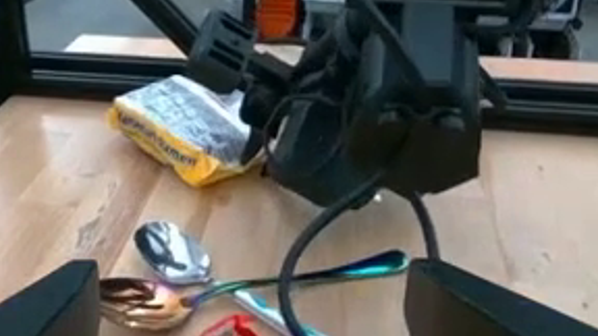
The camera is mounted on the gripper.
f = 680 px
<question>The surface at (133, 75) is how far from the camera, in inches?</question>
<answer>Maybe 25.0in.</answer>
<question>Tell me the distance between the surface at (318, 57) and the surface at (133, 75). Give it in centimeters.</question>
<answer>Somewhere around 29.3cm.</answer>
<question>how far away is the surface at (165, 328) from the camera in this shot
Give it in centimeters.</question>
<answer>Somewhere near 35.3cm.</answer>
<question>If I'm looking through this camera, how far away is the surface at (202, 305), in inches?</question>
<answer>Depth: 14.8in.</answer>
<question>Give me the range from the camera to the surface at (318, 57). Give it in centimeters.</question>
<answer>Maybe 39.9cm.</answer>
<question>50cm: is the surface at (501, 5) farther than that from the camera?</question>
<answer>no</answer>
